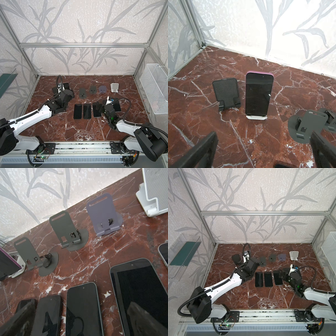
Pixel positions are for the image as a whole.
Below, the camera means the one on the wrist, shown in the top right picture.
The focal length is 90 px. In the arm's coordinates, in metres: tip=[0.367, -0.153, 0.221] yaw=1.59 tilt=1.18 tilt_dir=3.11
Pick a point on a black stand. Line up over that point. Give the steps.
Black stand: pixel (225, 93)
Where the gripper would land: (252, 158)
Offset right in the picture ≈ -0.096 m
Offset up in the picture ≈ 0.147 m
Picture right, in the arm's axes = (cos(yaw), sin(yaw)) = (cos(1.59), sin(1.59)) = (-0.019, 1.000)
Picture up, in the arm's axes = (-sin(yaw), cos(yaw)) = (-1.000, -0.019)
Move = offset right × picture right + offset up × picture up = -0.096 × (-0.019, 1.000) + 0.147 × (-1.000, -0.019) = (-0.145, -0.099) m
New position = tip + move = (0.367, -0.153) + (-0.145, -0.099) = (0.222, -0.252) m
Length of the move = √((-0.145)² + (-0.099)²) = 0.176 m
Lined up already (within 0.02 m)? 0.176 ≥ 0.02, so no
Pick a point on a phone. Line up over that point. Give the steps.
Phone: pixel (258, 94)
Where the gripper would land: (252, 158)
Offset right in the picture ≈ 0.004 m
Offset up in the picture ≈ 0.125 m
Picture right, in the arm's axes = (cos(yaw), sin(yaw)) = (cos(1.59), sin(1.59)) = (-0.019, 1.000)
Picture up, in the arm's axes = (-sin(yaw), cos(yaw)) = (-1.000, -0.019)
Move = offset right × picture right + offset up × picture up = 0.004 × (-0.019, 1.000) + 0.125 × (-1.000, -0.019) = (-0.125, 0.002) m
New position = tip + move = (0.367, -0.153) + (-0.125, 0.002) = (0.242, -0.151) m
Length of the move = √((-0.125)² + 0.002²) = 0.125 m
Lined up already (within 0.02 m)? 0.125 ≥ 0.02, so no
